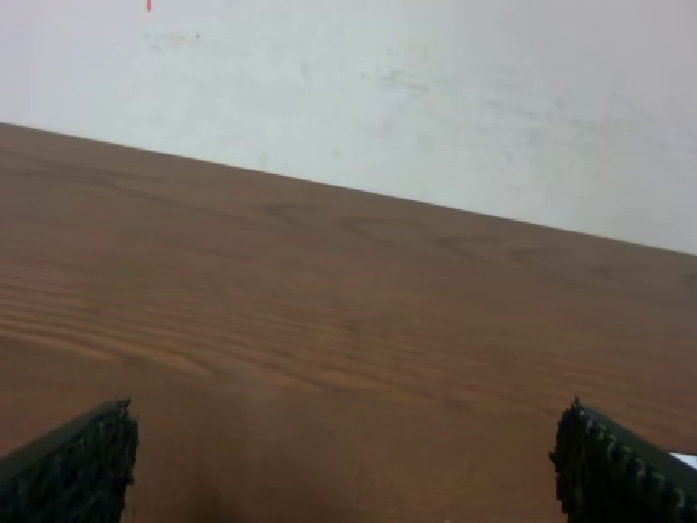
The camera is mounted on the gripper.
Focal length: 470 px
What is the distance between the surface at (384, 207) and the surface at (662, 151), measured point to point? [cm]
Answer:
Roughly 36.8 centimeters
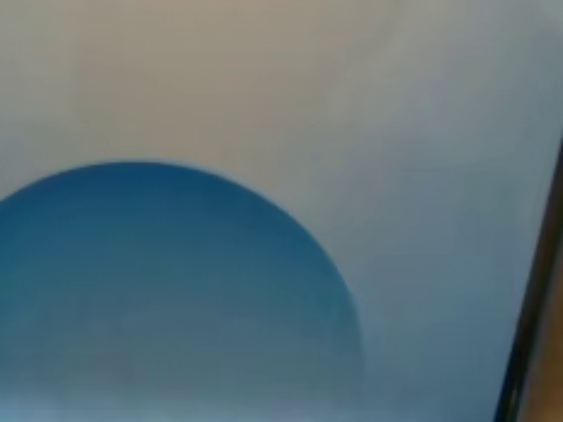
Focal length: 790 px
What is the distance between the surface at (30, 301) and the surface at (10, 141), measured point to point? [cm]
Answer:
Roughly 1.6 centimeters
